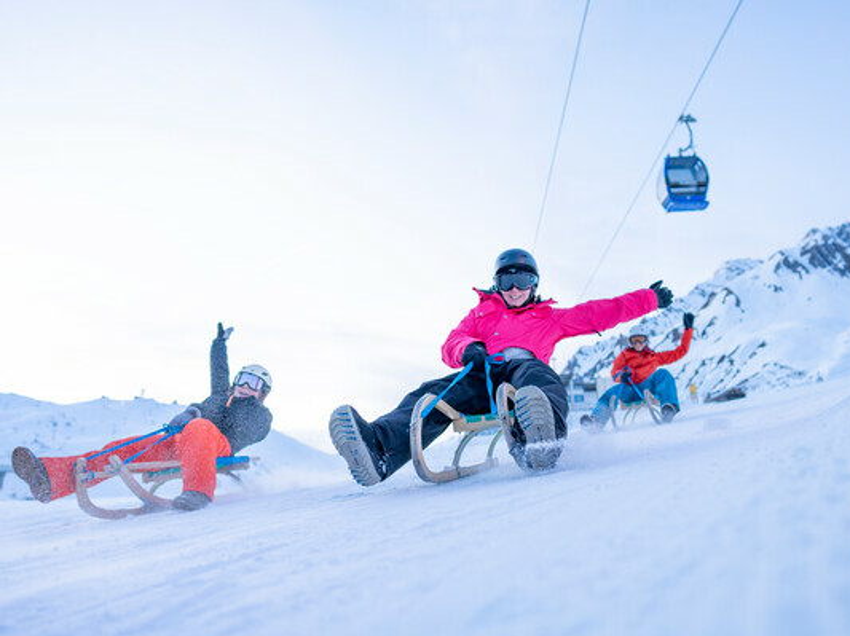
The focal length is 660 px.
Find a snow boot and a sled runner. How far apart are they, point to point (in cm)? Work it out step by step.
Snow boot: at (535, 431), depth ≈ 214.5 cm
Sled runner: at (147, 477), depth ≈ 307.6 cm
Offset across the image ≈ 176.2 cm
Depth offset = 307.6 - 214.5 = 93.1 cm
Total distance = sqrt(offset across the image^2 + depth offset^2) = sqrt(176.2^2 + 93.1^2) = 199.3 cm
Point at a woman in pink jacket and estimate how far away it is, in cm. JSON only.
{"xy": [511, 364], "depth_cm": 271.5}
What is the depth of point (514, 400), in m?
2.222
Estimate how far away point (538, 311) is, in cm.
291.3
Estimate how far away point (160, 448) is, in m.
3.186
